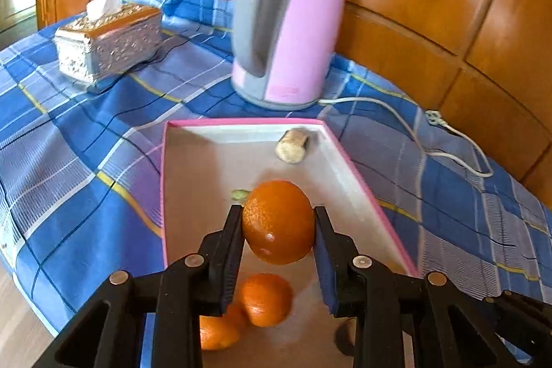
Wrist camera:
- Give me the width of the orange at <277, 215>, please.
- Around 3.1 centimeters.
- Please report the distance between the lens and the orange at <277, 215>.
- Around 10.1 centimeters.
